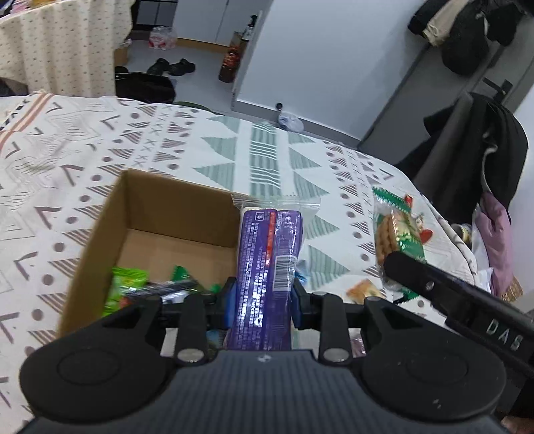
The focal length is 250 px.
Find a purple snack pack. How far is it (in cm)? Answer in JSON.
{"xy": [268, 264], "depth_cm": 14.0}
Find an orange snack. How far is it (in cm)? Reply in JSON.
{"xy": [362, 288], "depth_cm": 35.0}
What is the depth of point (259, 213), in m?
0.161
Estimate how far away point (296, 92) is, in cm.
139.0
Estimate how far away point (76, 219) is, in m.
0.276
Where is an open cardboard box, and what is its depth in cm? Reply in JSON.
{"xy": [99, 233], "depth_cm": 19.4}
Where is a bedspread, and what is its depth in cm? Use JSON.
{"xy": [200, 143], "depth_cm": 45.5}
